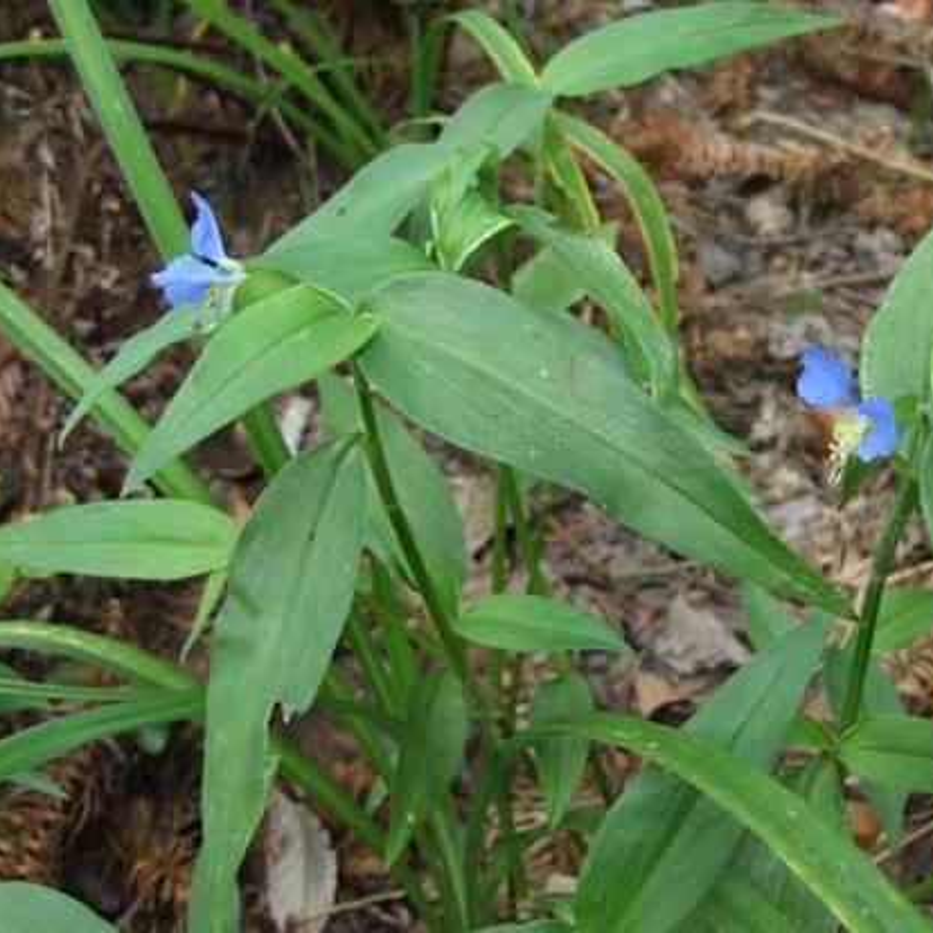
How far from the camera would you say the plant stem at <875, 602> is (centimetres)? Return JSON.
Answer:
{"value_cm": 48}
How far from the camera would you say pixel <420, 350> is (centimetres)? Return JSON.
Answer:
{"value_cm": 44}
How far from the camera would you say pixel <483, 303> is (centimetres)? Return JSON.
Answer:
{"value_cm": 45}
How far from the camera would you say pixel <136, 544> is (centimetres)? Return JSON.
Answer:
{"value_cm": 53}
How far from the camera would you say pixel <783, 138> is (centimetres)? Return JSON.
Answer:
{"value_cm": 83}
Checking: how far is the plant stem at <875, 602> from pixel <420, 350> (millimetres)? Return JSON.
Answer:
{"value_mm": 99}
